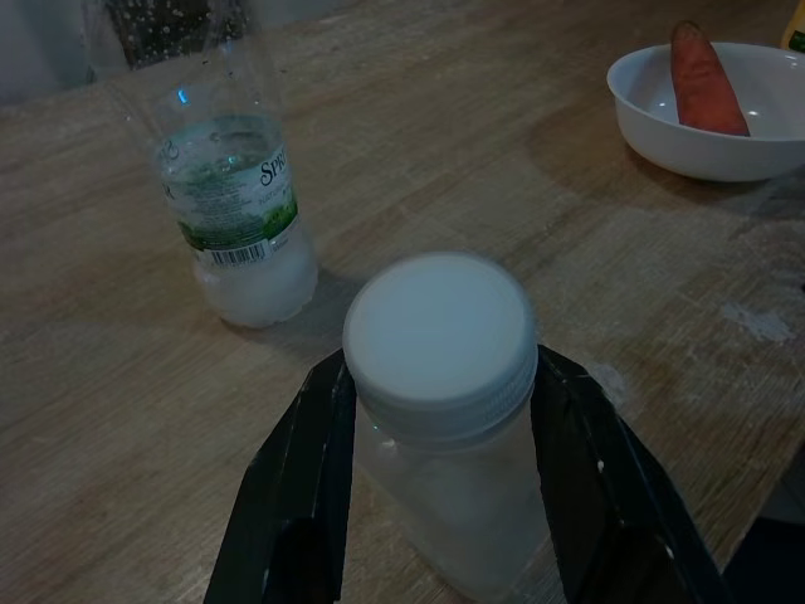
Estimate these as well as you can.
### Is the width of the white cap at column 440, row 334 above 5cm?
Nope

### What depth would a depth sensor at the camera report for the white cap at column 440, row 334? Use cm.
9.1cm

